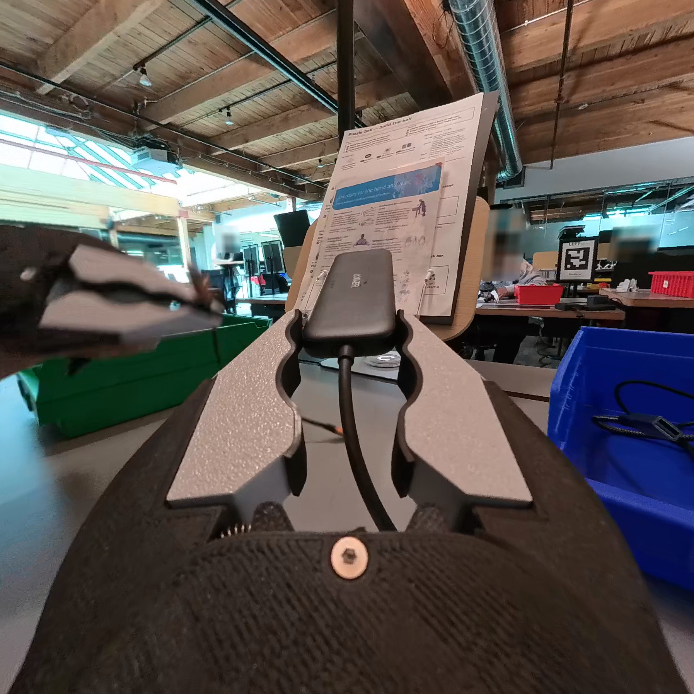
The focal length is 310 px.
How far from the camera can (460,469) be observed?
68mm

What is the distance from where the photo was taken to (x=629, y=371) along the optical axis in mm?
369

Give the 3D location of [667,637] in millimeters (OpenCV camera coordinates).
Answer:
(154, 139, 151)

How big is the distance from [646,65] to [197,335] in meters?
6.020

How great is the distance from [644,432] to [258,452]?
0.412 m

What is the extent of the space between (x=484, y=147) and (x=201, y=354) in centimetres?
53.4

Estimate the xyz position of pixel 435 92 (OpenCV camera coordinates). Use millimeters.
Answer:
(971, -2760, 3321)

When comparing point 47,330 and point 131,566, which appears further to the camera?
point 47,330

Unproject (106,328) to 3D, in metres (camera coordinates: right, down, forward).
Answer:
(-0.156, -0.012, 0.204)

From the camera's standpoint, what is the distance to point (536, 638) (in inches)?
1.66

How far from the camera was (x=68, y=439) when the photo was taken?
1.153ft

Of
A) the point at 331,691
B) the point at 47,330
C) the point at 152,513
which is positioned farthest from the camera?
the point at 47,330

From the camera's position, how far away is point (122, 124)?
4685 mm

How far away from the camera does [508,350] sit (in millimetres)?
1975

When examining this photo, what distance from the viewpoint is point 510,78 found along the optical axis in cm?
399.2

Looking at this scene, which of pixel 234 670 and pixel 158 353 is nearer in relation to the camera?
pixel 234 670

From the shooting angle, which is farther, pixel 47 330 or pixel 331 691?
pixel 47 330

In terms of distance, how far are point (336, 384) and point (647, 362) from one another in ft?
1.310

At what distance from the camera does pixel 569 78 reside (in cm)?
399.4

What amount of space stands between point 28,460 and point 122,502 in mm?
379

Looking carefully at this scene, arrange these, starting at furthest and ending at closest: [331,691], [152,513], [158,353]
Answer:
1. [158,353]
2. [152,513]
3. [331,691]

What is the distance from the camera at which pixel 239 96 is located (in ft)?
14.549

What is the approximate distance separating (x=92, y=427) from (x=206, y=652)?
42.1 cm
